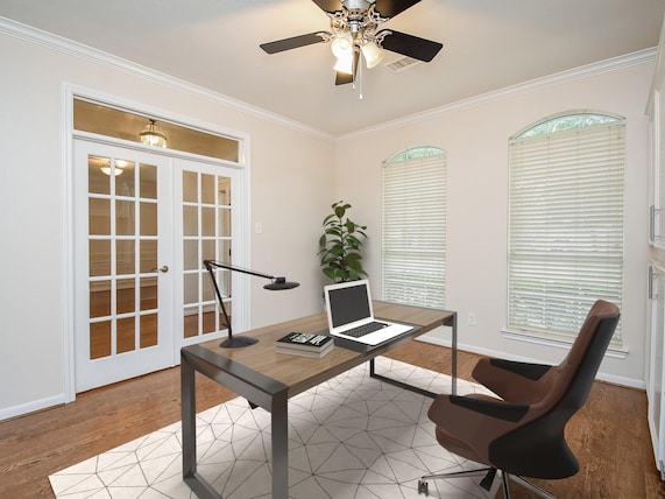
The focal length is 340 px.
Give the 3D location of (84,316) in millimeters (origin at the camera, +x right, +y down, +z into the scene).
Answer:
(-1950, 526, 2647)

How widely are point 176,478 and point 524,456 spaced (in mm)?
1609

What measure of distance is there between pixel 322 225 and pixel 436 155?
1698 millimetres

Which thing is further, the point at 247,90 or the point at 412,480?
the point at 247,90

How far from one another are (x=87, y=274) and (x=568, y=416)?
3.16 metres

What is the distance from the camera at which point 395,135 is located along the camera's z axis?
165 inches

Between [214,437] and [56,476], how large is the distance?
0.77 m

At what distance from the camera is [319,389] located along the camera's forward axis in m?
2.70

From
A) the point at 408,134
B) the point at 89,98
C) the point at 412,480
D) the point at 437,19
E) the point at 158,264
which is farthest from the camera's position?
the point at 408,134

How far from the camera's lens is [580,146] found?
117 inches

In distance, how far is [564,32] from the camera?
2368 mm

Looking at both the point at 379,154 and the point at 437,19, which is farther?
the point at 379,154

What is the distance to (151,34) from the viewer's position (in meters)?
2.38

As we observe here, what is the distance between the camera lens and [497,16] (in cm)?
219

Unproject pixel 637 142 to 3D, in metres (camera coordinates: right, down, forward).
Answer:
(2.41, -0.84, 2.71)

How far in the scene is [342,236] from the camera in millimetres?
4529

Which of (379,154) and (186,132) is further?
(379,154)

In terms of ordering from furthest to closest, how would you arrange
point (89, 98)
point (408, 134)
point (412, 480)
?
point (408, 134)
point (89, 98)
point (412, 480)

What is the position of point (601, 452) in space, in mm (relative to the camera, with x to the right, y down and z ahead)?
(1516, 1146, 1926)

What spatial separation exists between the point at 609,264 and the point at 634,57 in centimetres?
163

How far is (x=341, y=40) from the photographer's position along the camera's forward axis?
1972 mm

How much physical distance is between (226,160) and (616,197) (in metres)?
3.59

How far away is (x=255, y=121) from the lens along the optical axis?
378 cm
